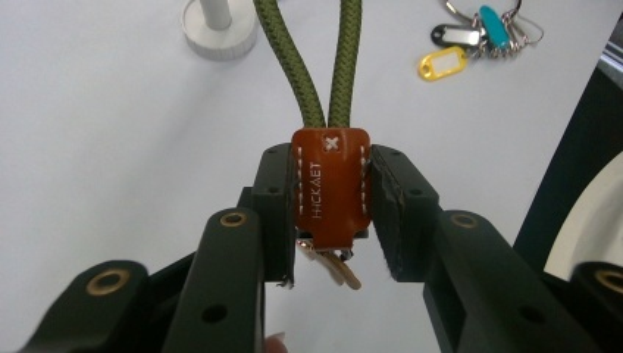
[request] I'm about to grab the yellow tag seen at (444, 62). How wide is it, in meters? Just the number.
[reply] 0.021
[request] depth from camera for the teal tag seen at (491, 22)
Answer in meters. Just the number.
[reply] 0.277
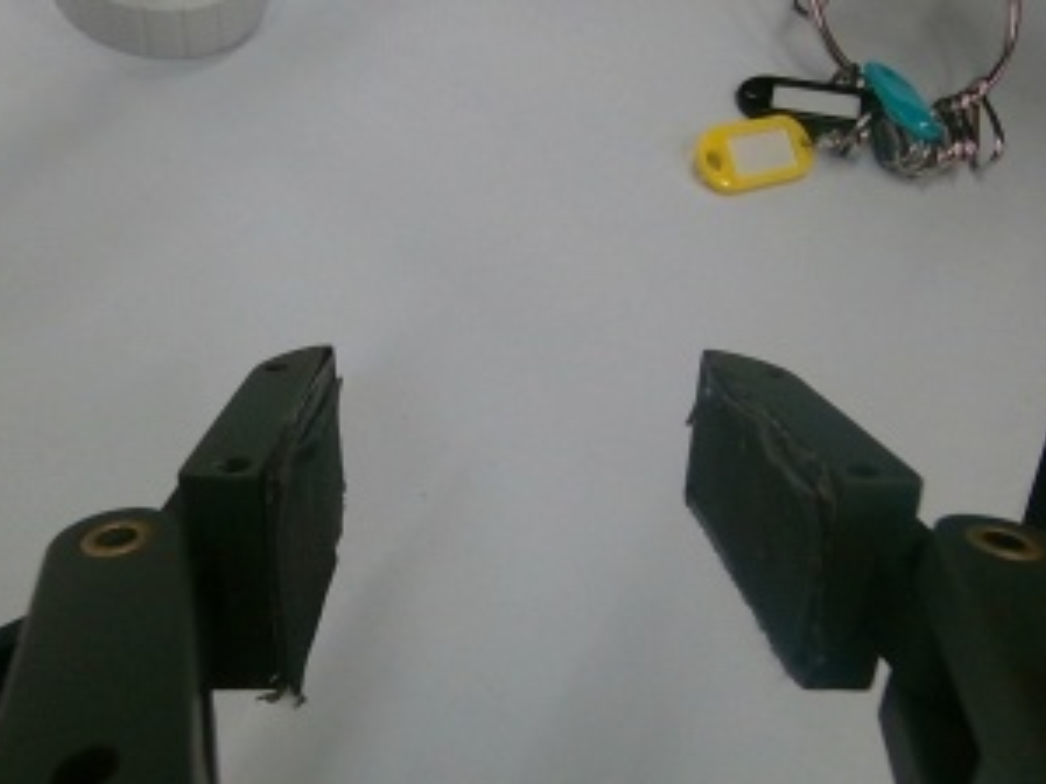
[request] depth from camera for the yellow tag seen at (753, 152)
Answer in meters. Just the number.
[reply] 0.245
